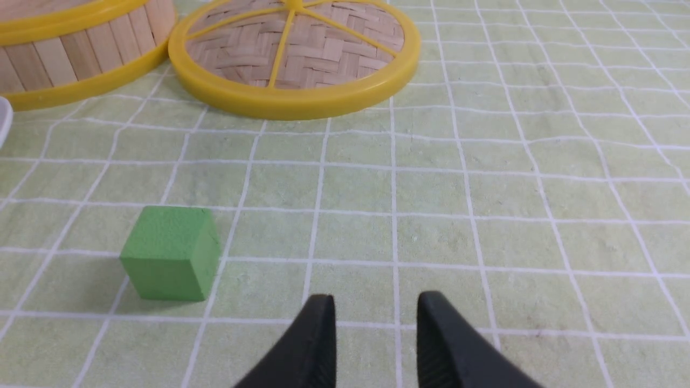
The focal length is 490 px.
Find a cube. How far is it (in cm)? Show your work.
Position in the image: (169, 254)
Edge pixels: (121, 251), (220, 255)
Size in pixels = sqrt((220 - 121)**2 + (255 - 251)**2) = 99 px
Actual size ~ 5.1 cm
Distance from the camera = focal length * actual size / size in pixels = 490 * 5.1 / 99 = 25.2 cm
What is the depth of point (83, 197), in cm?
30.8
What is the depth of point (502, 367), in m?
0.08
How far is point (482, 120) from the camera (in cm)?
37.2
